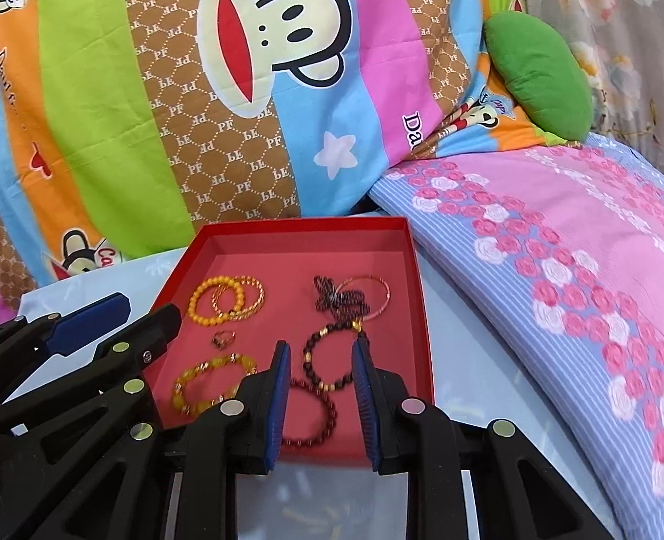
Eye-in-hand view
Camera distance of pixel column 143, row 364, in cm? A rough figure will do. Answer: Approx. 10 centimeters.
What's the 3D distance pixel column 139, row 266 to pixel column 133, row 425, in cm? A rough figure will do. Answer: Approx. 36 centimeters.
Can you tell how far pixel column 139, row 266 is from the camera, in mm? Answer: Approx. 351 millimeters.
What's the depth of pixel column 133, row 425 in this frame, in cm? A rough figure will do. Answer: Approx. 6 centimeters.
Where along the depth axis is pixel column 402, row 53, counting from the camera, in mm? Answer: Approx. 350 millimeters.
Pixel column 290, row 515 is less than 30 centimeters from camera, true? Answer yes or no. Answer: Yes.
